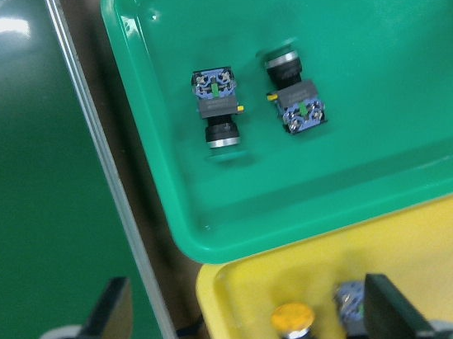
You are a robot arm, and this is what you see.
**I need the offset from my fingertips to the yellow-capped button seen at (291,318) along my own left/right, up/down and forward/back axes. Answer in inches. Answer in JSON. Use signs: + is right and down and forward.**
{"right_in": 2.1, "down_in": 4.4, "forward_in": 6.7}

